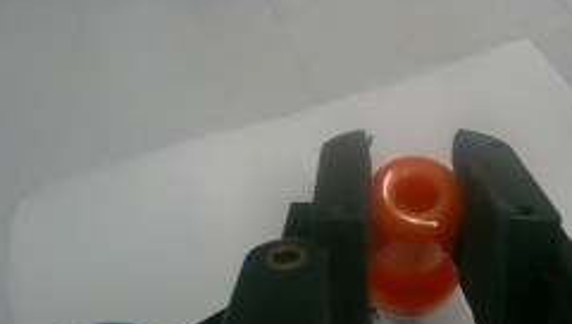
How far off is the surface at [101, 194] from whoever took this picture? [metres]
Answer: Around 0.138 metres.
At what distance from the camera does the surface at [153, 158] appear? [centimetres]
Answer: Around 14.3 centimetres.
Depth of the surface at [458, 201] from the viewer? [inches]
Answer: Around 3.2 inches.
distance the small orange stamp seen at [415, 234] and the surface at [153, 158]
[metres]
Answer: Around 0.085 metres.
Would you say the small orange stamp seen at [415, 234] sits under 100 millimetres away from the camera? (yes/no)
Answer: Yes.
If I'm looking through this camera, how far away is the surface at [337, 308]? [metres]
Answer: Around 0.067 metres.
